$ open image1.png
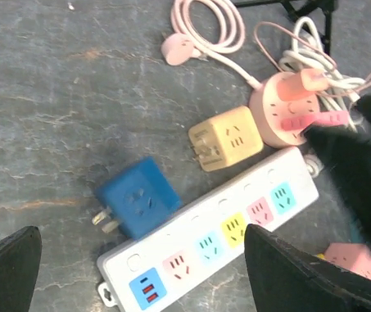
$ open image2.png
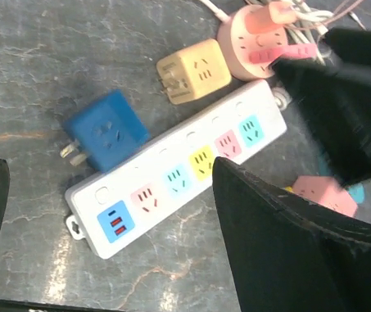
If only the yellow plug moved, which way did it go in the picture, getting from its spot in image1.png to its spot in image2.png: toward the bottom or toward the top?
toward the top
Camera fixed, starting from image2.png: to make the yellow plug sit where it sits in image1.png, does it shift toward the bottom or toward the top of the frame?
toward the bottom
